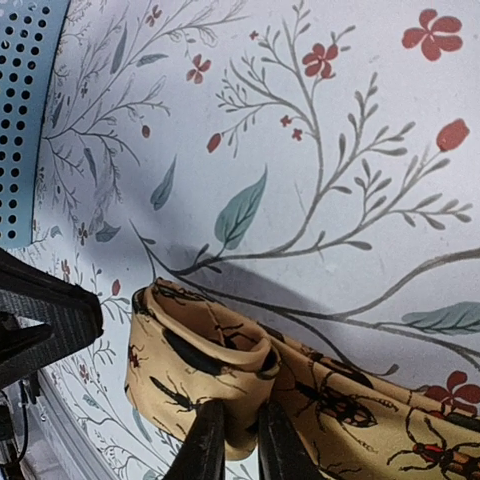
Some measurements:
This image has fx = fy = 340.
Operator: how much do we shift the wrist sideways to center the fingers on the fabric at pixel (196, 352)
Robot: Left: 0.013 meters
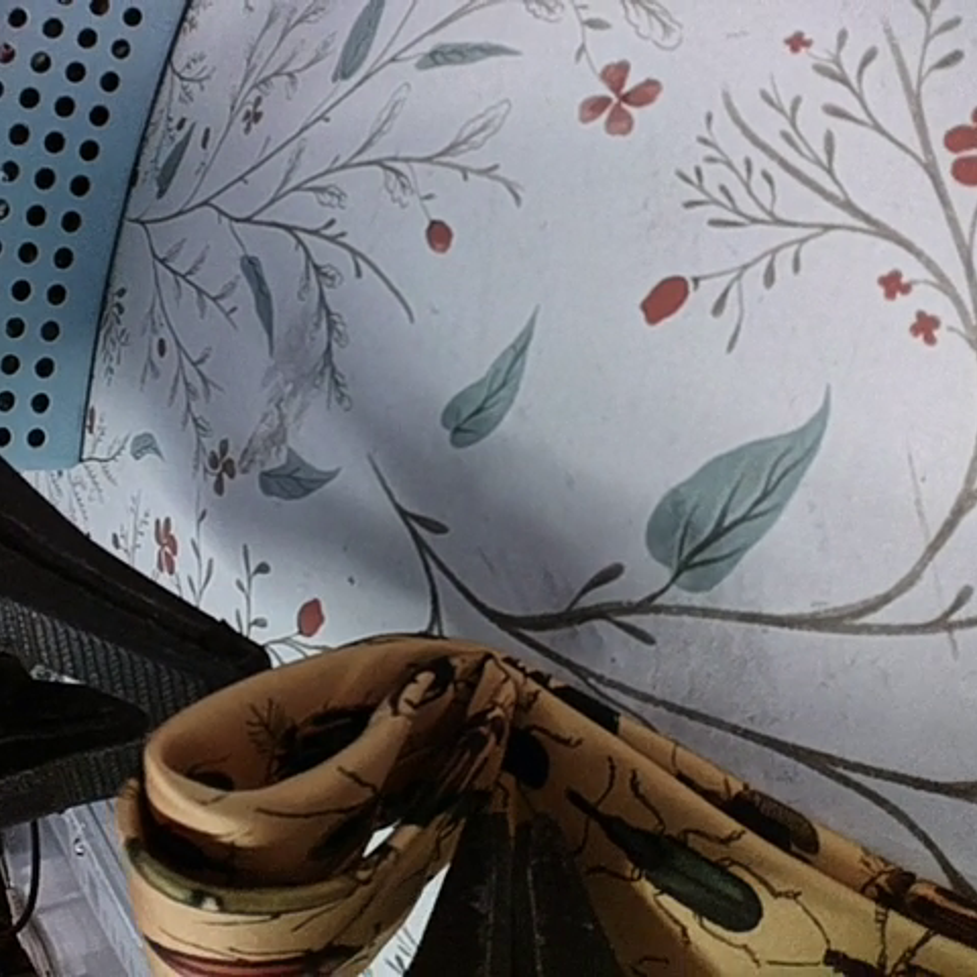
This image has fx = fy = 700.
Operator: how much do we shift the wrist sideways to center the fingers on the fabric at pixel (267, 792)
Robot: Left: 0.028 meters
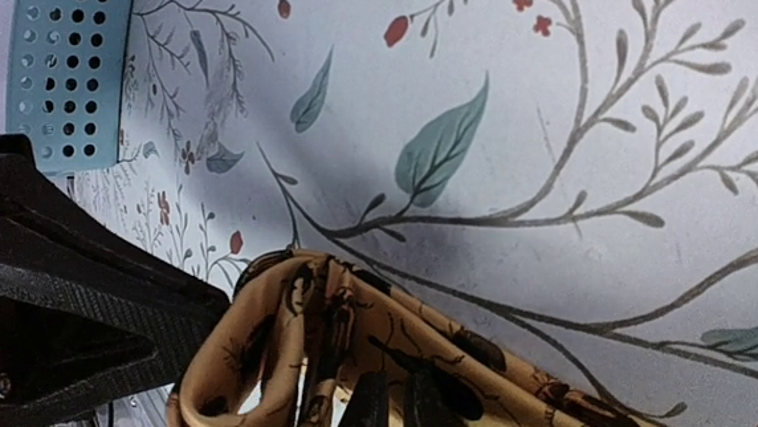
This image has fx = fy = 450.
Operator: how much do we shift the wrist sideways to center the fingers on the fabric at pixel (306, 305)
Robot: Left: 0.020 meters
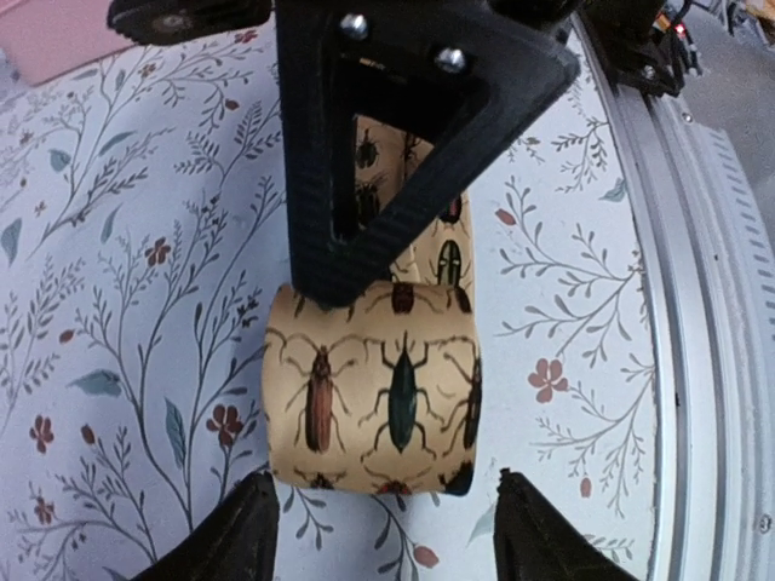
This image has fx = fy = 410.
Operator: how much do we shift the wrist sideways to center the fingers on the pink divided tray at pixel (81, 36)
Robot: Left: 0.231 meters
